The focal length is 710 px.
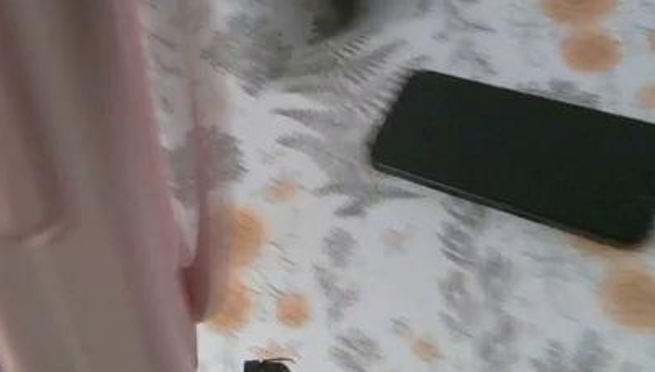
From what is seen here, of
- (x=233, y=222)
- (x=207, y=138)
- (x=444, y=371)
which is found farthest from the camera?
(x=207, y=138)

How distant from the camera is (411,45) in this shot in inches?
17.69

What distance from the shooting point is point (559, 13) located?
44.2 centimetres

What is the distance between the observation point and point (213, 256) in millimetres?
402

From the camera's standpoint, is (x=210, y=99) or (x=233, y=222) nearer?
(x=233, y=222)

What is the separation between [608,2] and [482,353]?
22.4 centimetres

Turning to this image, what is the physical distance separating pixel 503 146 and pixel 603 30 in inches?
3.86

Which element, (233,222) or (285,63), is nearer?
(233,222)

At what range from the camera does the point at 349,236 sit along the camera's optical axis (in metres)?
0.395

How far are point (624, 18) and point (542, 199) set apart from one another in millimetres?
129

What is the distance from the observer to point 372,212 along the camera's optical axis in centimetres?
40.0

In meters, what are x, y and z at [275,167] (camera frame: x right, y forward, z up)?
(-0.032, 0.424, 0.011)

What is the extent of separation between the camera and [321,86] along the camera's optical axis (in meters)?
0.447

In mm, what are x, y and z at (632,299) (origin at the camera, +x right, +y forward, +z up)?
(139, 358, -52)

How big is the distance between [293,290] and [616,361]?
15.4 cm

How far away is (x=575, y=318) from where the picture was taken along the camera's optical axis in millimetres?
357

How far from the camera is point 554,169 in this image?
0.388m
